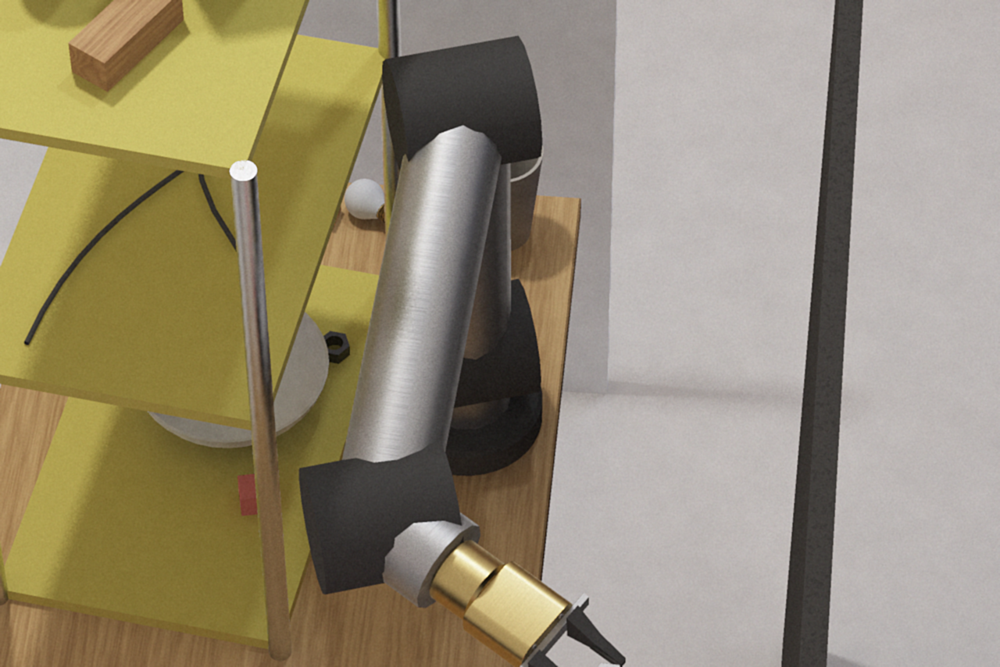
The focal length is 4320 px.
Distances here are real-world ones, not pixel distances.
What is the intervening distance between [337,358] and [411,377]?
48.6 centimetres

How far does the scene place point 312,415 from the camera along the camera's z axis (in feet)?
12.869

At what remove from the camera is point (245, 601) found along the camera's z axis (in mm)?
3792

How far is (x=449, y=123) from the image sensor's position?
3.555m

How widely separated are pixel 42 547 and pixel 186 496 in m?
0.137

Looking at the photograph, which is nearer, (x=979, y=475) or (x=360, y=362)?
(x=360, y=362)

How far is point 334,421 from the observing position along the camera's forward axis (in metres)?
3.918

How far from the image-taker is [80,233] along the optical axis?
3.649 metres

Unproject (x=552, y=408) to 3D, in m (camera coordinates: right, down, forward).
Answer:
(0.048, 0.069, 3.942)

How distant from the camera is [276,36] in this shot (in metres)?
3.364

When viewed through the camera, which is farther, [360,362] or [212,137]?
[360,362]

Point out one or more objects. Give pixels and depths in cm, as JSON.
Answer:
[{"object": "nut", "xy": [338, 341], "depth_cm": 396.8}]

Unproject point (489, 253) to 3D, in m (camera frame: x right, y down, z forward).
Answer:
(-0.009, -0.069, 3.702)

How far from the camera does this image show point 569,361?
15.842ft

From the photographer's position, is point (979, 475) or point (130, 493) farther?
point (979, 475)

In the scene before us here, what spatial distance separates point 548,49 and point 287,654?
2.986 feet

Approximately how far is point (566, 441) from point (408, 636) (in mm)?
1064

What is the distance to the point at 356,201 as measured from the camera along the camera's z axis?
4059 millimetres
